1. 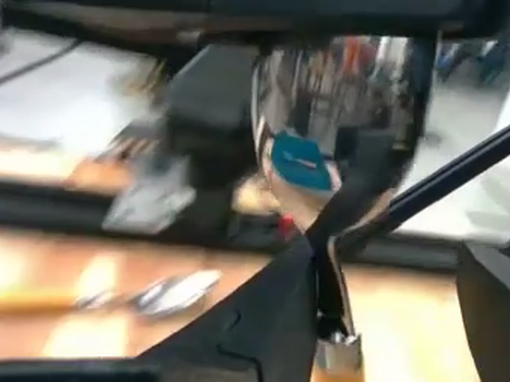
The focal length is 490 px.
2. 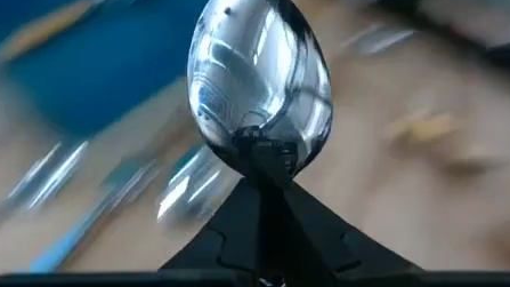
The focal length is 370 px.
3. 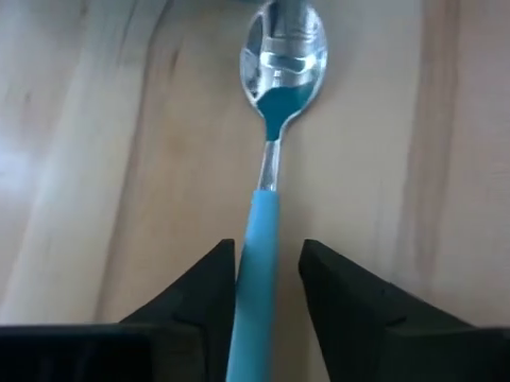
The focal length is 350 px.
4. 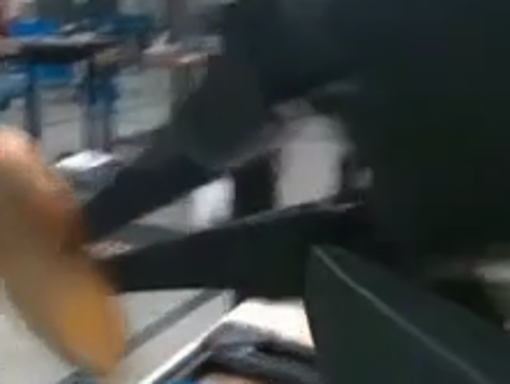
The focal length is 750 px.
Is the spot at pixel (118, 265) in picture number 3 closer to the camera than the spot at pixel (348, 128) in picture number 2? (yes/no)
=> Yes
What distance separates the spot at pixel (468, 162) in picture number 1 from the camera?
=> 457 mm
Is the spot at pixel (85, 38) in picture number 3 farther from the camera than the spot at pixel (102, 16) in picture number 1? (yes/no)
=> Yes
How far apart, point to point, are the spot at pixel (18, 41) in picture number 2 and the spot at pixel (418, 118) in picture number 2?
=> 409 mm
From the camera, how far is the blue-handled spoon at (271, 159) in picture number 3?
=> 111 mm
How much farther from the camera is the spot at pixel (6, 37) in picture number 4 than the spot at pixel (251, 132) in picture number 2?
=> 4432 mm
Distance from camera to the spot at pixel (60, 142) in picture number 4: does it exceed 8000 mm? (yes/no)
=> No
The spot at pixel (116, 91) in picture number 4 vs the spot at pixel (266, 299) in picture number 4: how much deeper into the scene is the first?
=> 4978 mm
